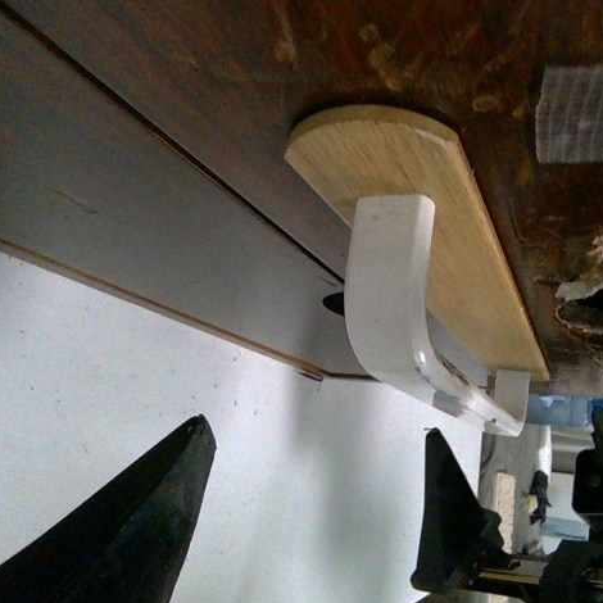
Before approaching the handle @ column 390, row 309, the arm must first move 0.4 cm left and 2.8 cm up.
